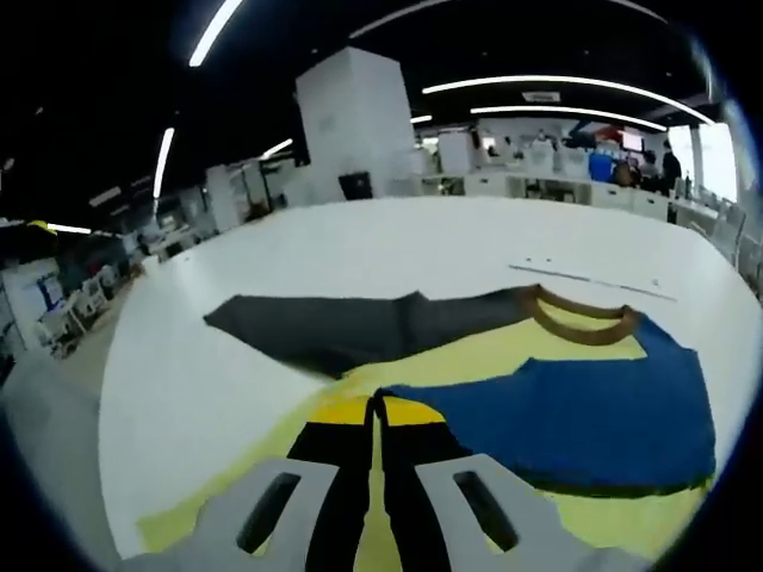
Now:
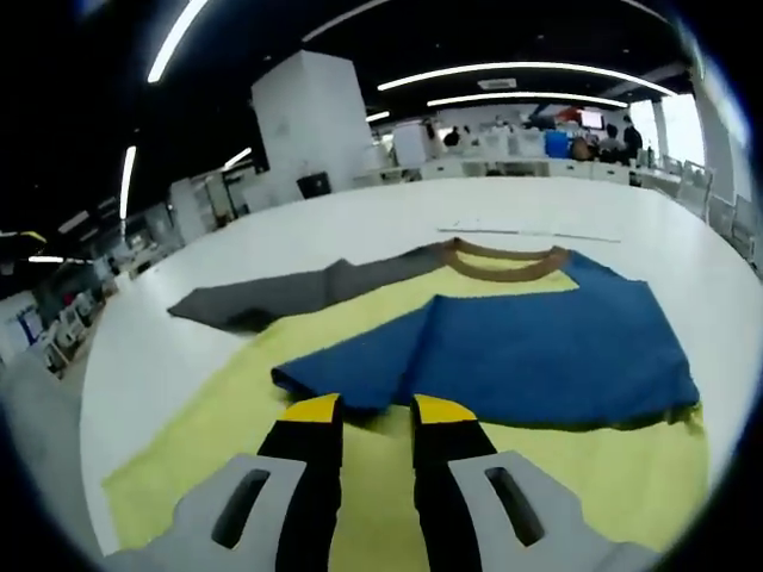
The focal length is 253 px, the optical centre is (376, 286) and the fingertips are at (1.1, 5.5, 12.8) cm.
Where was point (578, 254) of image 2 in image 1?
[646, 317]
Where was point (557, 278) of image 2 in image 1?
[629, 343]
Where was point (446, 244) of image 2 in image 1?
[527, 290]
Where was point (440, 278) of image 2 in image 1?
[527, 333]
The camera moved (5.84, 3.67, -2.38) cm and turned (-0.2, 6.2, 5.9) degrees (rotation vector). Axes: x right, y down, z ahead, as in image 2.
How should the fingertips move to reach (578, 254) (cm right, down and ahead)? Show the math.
In image 1: (646, 317)
Lens distortion: too large to triangulate
Estimated depth ≈ 20.0 cm
Right of the camera ≈ 21.1 cm
Down from the camera ≈ -3.4 cm
Offset = (right, down, depth) - fingertips = (21.1, -3.4, 20.0) - (1.1, 5.5, 12.8) = (20.0, -8.9, 7.2) cm
Between the fingers? no
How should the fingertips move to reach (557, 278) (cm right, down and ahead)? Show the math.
In image 1: (629, 343)
Lens distortion: too large to triangulate
Estimated depth ≈ 18.7 cm
Right of the camera ≈ 16.4 cm
Down from the camera ≈ -0.8 cm
Offset = (right, down, depth) - fingertips = (16.4, -0.8, 18.7) - (1.1, 5.5, 12.8) = (15.3, -6.3, 5.9) cm
Between the fingers? no
